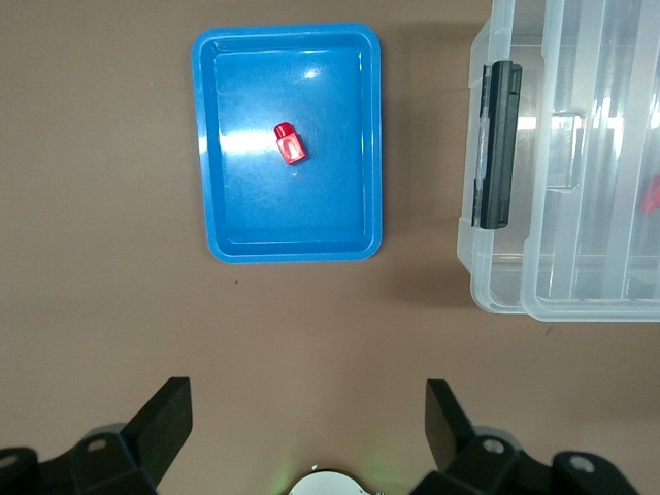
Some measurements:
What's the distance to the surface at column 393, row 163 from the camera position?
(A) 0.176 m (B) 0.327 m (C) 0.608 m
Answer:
(C) 0.608 m
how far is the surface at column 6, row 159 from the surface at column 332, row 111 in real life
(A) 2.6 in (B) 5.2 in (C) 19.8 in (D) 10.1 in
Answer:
(C) 19.8 in
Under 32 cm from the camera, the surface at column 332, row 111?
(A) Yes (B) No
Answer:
(B) No
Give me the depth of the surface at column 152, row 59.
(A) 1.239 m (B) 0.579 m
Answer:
(B) 0.579 m
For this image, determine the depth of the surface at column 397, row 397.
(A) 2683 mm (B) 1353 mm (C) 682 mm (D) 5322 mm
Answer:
(C) 682 mm
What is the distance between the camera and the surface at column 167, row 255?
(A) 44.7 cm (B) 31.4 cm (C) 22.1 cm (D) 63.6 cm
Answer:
(D) 63.6 cm
